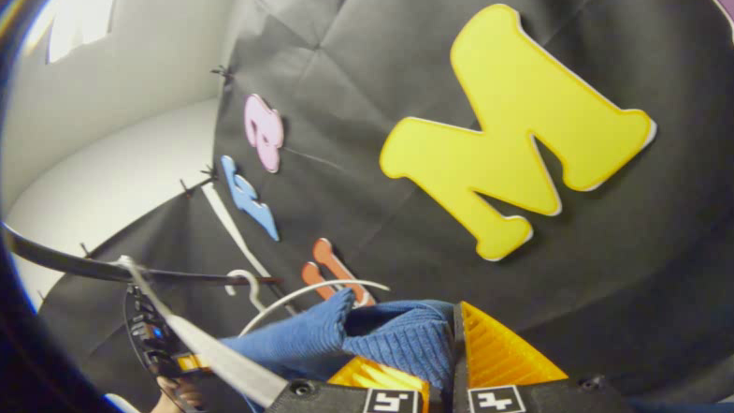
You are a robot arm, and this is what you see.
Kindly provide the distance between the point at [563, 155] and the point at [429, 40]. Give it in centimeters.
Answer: 29.3 cm.
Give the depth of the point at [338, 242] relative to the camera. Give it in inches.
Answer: 29.6 in.
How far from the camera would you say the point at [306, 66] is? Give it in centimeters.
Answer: 62.7 cm.
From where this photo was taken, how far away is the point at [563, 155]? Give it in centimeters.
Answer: 32.8 cm.
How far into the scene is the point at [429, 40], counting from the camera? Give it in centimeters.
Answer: 40.3 cm.
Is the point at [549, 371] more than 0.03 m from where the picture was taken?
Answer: Yes.
